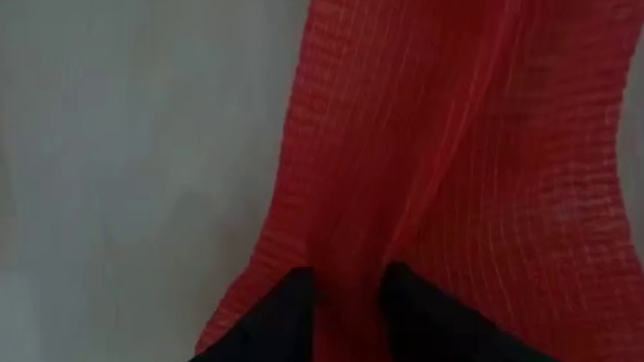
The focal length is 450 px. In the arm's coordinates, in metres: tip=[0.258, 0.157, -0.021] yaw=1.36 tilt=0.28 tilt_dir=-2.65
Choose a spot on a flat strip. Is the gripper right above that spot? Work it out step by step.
Flat strip: pixel (349, 256)
Going straight down, the gripper lands at: (350, 284)
Gap right in the picture ≈ 0.000 m
Gap up in the picture ≈ 0.007 m
Picture right, in the arm's axes = (cos(yaw), sin(yaw)) = (cos(1.36), sin(1.36)) = (0.209, 0.978)
Picture up, in the arm's axes = (-sin(yaw), cos(yaw)) = (-0.978, 0.209)
Move = gap right × picture right + gap up × picture up = 0.000 × (0.209, 0.978) + 0.007 × (-0.978, 0.209) = (-0.007, 0.001) m
Target = tip + move = (0.258, 0.157) + (-0.007, 0.001) = (0.251, 0.158) m
Length of the move = √((-0.007)² + 0.001²) = 0.007 m
Lined up (within 0.02 m)? 0.007 < 0.02, so yes
